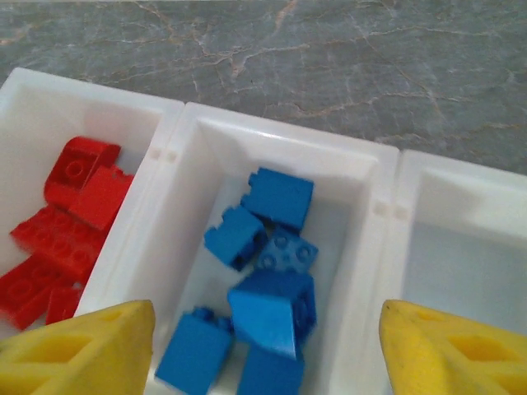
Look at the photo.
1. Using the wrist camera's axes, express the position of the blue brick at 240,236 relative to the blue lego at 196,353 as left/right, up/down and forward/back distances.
0.025 meters to the right / 0.065 meters up / 0.007 meters forward.
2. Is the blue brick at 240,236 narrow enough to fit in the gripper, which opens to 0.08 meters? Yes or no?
Yes.
